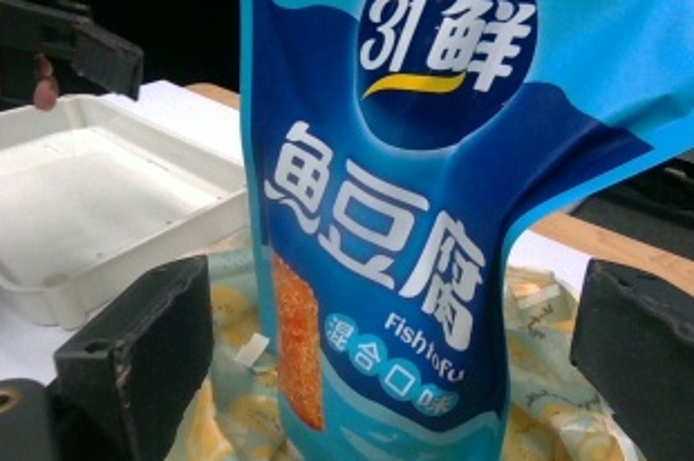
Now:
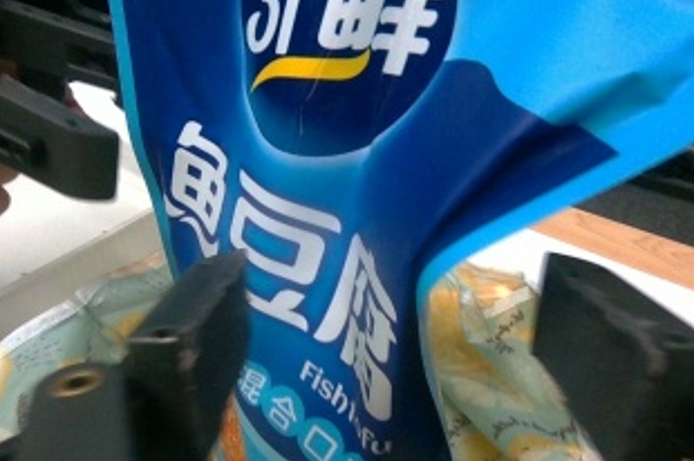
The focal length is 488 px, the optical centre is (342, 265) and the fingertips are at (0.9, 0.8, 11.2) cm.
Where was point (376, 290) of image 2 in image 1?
[465, 246]
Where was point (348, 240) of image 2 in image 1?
[434, 216]
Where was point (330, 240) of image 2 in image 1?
[418, 216]
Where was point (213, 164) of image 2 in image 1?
[317, 156]
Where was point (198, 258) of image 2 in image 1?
[296, 232]
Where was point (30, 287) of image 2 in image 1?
[126, 258]
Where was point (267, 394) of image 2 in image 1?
[354, 342]
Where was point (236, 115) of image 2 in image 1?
[345, 116]
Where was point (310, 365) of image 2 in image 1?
[394, 316]
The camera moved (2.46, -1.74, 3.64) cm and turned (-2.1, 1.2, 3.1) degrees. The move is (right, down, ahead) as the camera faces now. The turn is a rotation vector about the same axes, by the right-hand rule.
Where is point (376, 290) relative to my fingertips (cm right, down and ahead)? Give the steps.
Match in image 1: (465, 246)
Lens distortion: small
Corrected for the turn = (465, 246) rotated by (2.1, -1.2, -3.1) degrees = (453, 222)
Disparity in x = 453 - 376 = 77 px
Pixels from centre = 453 - 342 = 111 px
Depth = (focal length * move right - pixels from centre * move ahead) / disparity = (488 * 2.46 - 111 * 3.64) / 77 = (1200.48 - 404.04) / 77 = 796.44 / 77 = 10.3 cm
Right of the camera = (x - centre x) * depth / focal length = (376 - 342) * 10.3 / 488 = 0.7 cm
Down from the camera = (y - centre y) * depth / focal length = (290 - 265) * 10.3 / 488 = 0.5 cm
From the fingertips = (right, down, depth) - fingertips = (0.7, 0.5, 10.3) - (0.9, 0.8, 11.2) = (-0.2, -0.3, -0.9) cm
Would closing now pinch that exact spot? yes
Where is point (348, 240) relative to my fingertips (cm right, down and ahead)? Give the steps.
Match in image 1: (434, 216)
Lens distortion: small
Corrected for the turn = (434, 216) rotated by (2.1, -1.2, -3.1) degrees = (421, 193)
Disparity in x = 421 - 348 = 73 px
Pixels from centre = 421 - 342 = 79 px
Depth = (focal length * move right - pixels from centre * move ahead) / disparity = (488 * 2.46 - 79 * 3.64) / 73 = (1200.48 - 287.56) / 73 = 912.92 / 73 = 12.5 cm
Right of the camera = (x - centre x) * depth / focal length = (348 - 342) * 12.5 / 488 = 0.2 cm
Down from the camera = (y - centre y) * depth / focal length = (240 - 265) * 12.5 / 488 = -0.6 cm
From the fingertips = (right, down, depth) - fingertips = (0.2, -0.6, 12.5) - (0.9, 0.8, 11.2) = (-0.7, -1.4, 1.3) cm
Would closing now pinch that exact spot? no
